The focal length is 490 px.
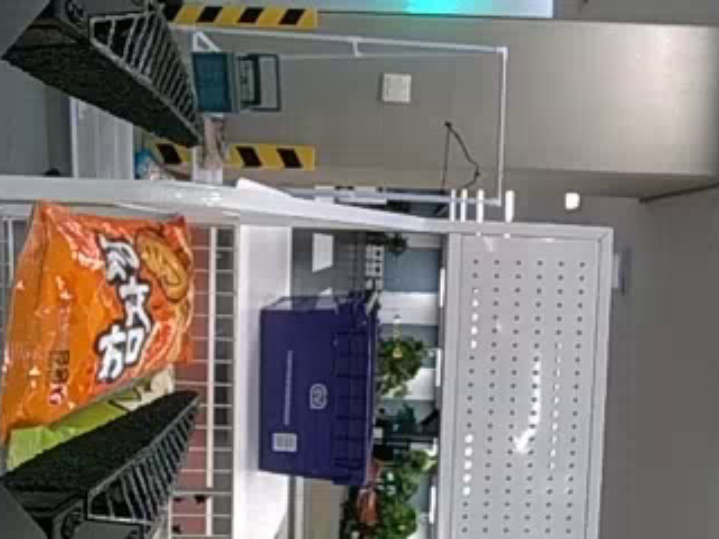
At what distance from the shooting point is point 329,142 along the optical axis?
2229mm

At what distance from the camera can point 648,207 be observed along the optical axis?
2.759 meters

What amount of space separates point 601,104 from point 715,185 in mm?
679

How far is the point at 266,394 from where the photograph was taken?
1462 millimetres

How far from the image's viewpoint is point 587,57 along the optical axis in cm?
206.7

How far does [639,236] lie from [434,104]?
1628 millimetres

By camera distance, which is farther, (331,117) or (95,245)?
(331,117)

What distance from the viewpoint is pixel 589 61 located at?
2.067 metres

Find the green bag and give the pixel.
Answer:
[61, 432]

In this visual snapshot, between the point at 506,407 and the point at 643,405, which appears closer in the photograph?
the point at 506,407

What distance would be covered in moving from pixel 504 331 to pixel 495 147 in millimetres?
1768

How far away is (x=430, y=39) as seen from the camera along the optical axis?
2139mm

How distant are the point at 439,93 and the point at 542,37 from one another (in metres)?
0.514

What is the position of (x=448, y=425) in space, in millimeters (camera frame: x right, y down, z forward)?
(105, 184, 566)

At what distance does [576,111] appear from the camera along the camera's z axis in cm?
208.4

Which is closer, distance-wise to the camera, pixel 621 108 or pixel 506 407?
pixel 506 407

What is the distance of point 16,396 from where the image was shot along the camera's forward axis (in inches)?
12.68

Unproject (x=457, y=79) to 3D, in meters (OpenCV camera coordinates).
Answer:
(0.439, -0.849, 2.143)
